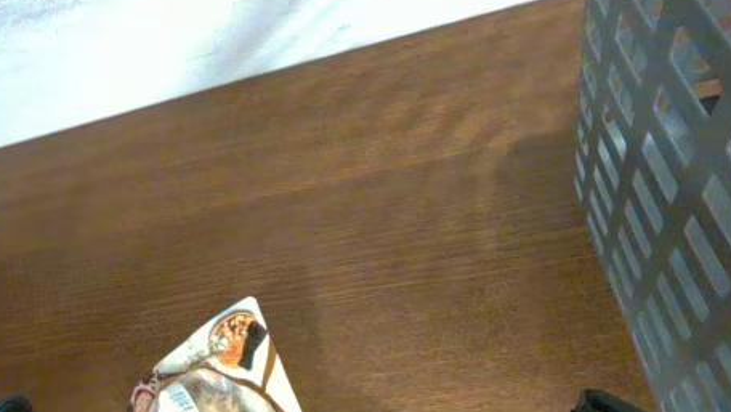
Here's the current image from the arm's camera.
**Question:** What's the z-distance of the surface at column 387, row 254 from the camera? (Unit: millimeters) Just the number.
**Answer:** 379

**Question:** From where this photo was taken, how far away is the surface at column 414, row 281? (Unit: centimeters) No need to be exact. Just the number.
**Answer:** 36

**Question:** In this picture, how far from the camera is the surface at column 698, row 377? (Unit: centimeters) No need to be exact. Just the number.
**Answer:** 20

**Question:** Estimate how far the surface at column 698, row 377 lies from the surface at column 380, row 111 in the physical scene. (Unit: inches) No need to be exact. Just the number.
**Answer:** 12

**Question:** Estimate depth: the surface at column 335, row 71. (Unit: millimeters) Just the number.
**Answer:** 491

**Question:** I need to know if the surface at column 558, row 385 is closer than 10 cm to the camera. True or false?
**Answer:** false

